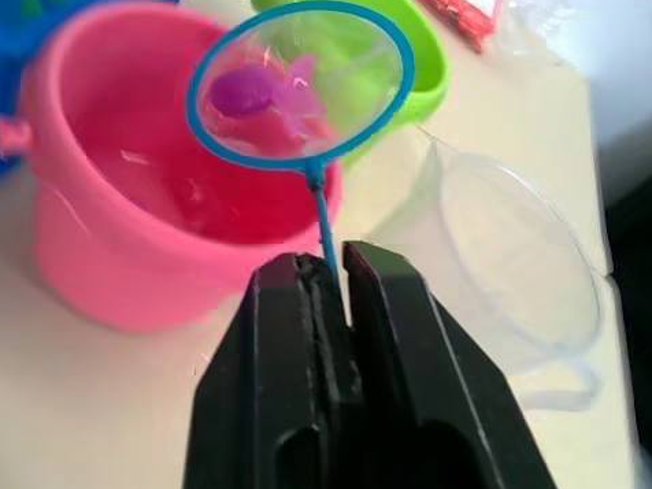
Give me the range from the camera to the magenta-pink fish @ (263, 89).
0.182 metres.
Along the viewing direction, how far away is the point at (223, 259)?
0.171 metres.
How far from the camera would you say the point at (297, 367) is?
0.061 metres.
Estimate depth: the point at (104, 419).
0.205 metres.
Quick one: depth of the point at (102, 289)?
0.203 metres.
